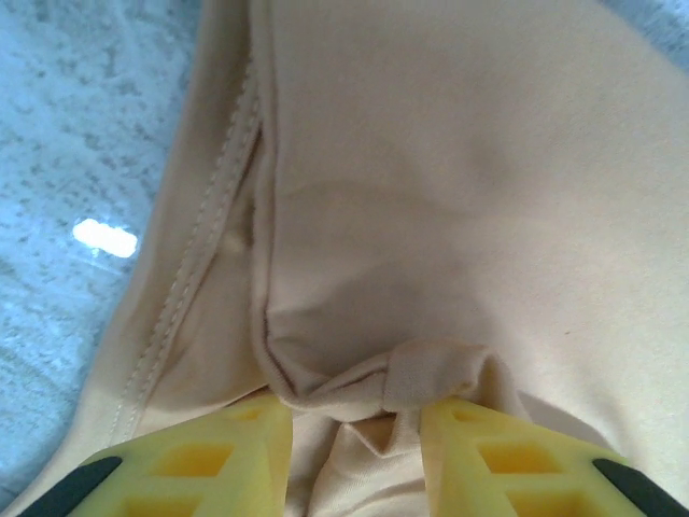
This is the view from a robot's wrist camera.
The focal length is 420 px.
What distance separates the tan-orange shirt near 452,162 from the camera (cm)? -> It's roughly 8.5 cm from the lens.
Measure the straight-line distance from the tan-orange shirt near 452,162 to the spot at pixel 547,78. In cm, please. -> The distance is about 2.4 cm.
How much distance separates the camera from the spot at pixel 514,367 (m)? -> It's roughly 0.107 m from the lens.
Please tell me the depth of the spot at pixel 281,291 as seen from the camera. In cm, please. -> Estimated at 8.9 cm.
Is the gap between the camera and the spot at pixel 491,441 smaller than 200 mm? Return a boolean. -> true
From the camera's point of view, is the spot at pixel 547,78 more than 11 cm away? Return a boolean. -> false
